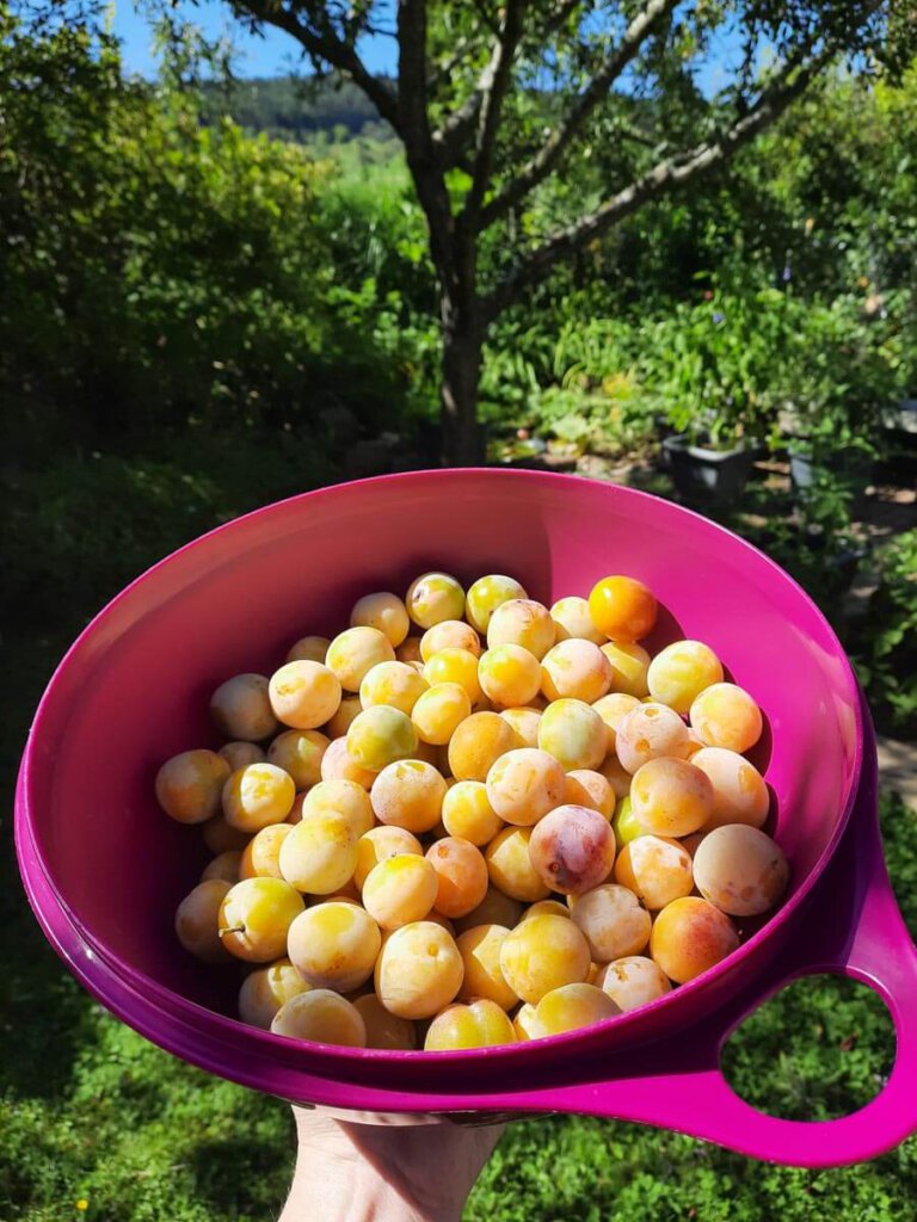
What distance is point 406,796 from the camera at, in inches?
16.5in
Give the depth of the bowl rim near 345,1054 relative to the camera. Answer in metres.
0.342m
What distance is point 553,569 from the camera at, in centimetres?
47.1cm
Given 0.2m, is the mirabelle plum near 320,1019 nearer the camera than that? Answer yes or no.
No
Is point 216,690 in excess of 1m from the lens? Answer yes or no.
No
